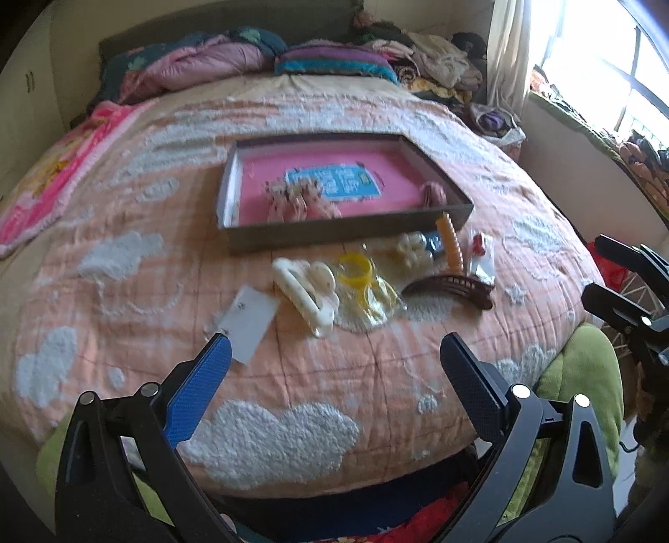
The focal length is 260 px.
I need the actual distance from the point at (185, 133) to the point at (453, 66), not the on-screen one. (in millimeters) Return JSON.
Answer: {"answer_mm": 1739}
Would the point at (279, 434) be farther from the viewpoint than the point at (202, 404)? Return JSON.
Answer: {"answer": true}
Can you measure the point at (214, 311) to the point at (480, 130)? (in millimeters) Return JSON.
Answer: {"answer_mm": 1680}
